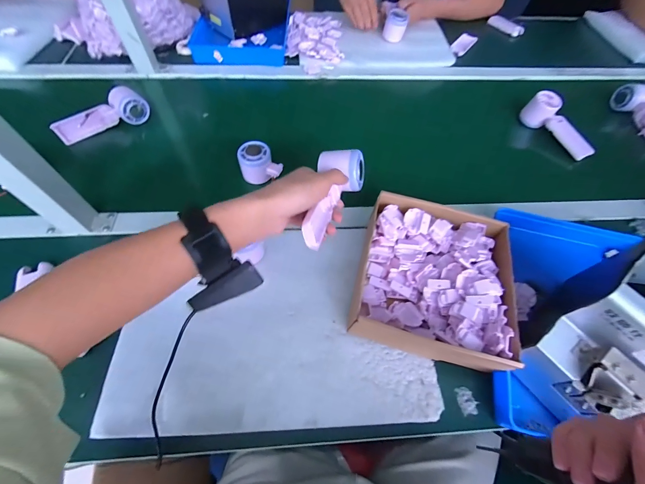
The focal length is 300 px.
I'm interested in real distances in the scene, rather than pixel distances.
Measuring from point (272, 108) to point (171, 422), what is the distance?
775 millimetres

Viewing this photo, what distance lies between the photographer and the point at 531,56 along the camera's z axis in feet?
3.424

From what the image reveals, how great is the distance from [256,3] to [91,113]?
1.578ft

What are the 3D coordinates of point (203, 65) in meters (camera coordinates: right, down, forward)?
(-0.292, -0.434, 0.732)

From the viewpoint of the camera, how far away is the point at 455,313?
1.245 ft

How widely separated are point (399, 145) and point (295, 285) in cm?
64.9

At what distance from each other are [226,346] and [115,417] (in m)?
0.142

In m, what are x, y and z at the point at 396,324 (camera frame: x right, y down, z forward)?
(0.097, 0.108, 0.386)

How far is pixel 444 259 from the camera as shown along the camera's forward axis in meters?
0.420

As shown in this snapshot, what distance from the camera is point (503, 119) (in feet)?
2.408

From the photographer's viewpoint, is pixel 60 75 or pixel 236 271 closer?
pixel 236 271

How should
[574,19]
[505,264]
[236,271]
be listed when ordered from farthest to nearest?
[574,19]
[505,264]
[236,271]

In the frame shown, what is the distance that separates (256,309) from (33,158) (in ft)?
1.121

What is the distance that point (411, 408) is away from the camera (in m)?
0.359

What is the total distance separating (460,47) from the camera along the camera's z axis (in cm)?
81.1

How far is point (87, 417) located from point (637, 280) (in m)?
0.647

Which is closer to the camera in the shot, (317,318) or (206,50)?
(317,318)

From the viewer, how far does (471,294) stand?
38.2 centimetres

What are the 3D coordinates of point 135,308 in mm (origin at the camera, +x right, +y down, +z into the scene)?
(-163, 58, 260)

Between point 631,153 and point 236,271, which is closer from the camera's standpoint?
point 236,271

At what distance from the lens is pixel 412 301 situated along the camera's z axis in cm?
41.0

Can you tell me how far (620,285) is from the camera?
0.295m

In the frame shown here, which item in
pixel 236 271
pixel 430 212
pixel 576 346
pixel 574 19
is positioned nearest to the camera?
pixel 236 271
